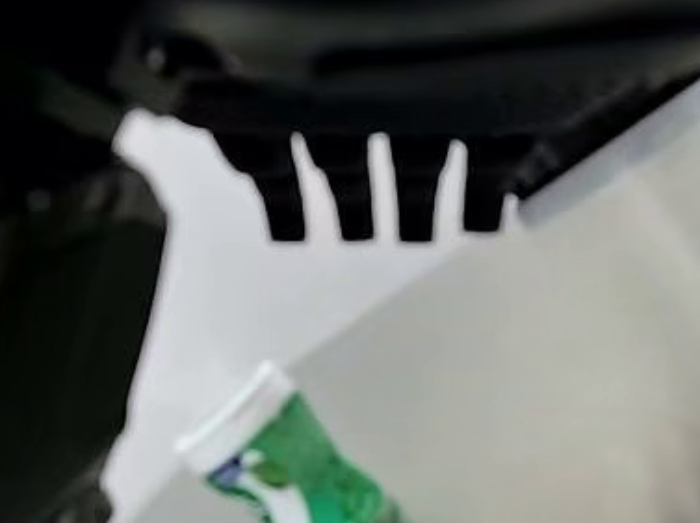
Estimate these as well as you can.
depth from camera for point (x=2, y=410)
(in millimetres) Answer in JSON. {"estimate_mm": 68}
Quick check: how far is point (x=414, y=23) from point (x=279, y=234)? (in millimetres) Answer in JSON. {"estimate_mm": 95}
Depth to point (x=279, y=234), please. (in millimetres) Answer in JSON. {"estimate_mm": 141}
What's the distance to point (x=377, y=38) from the camera position? (in millimetres) Answer in JSON. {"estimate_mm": 53}
Quick one: depth of point (x=116, y=438)? (in millimetres) Answer in JSON. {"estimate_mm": 85}
Point (x=619, y=446): less than 100 mm from camera? Answer in JSON. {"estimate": false}
What distance separates point (x=377, y=38) from point (x=2, y=410)? (in millimetres) Answer in JSON. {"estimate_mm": 58}
